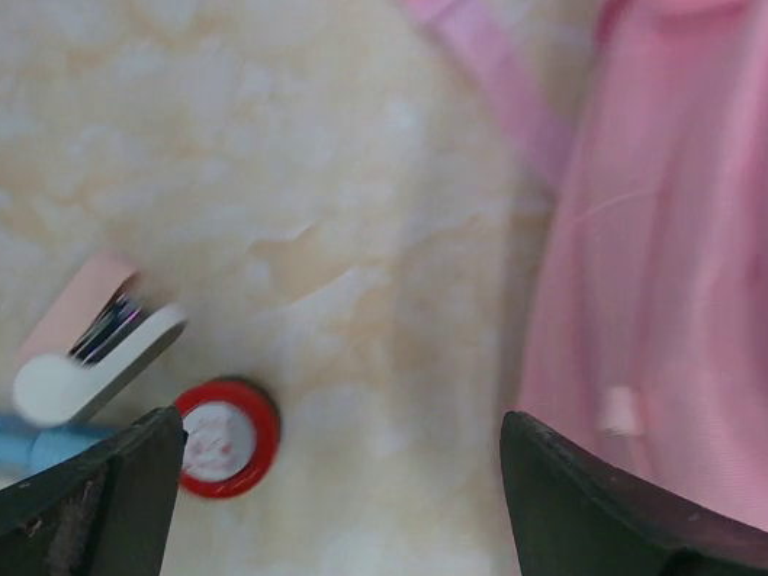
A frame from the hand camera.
Prompt: Distance of the soft pink fabric backpack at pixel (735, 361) from the gripper fingertips in cm?
Response: 10.1

Prompt: how far is the hand from the pink strap at pixel (508, 89) at the finger tips
In cm, please.
Response: 20.1

